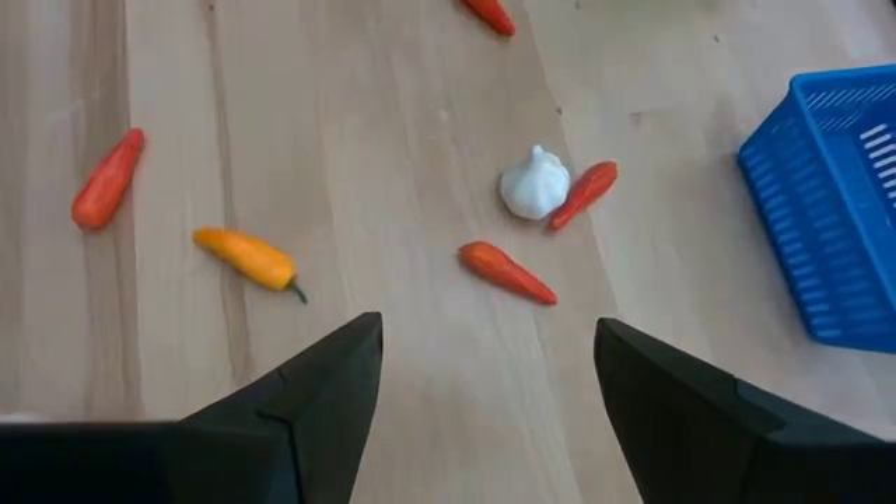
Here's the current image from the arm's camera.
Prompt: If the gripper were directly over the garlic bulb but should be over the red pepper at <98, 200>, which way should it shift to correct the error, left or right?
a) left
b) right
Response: a) left

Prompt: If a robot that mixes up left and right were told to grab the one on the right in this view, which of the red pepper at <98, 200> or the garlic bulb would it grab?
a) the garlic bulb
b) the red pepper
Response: b) the red pepper

